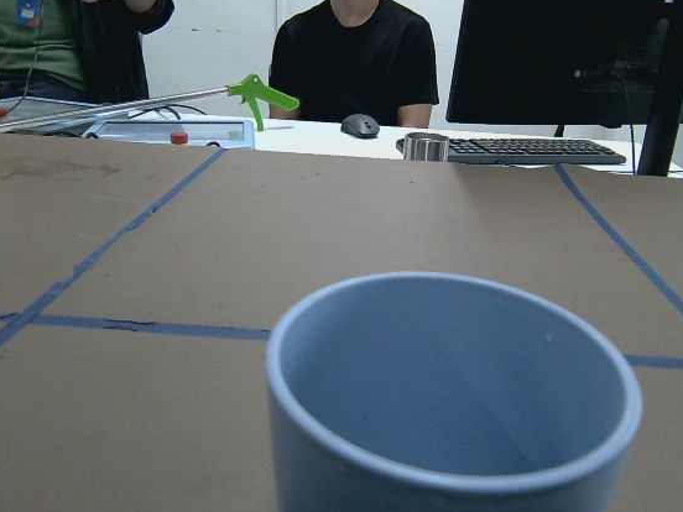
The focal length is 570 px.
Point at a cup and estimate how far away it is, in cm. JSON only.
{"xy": [451, 418], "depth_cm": 16.8}
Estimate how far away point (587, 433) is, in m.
0.134
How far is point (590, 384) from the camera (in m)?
0.134
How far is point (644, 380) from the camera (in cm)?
30.2
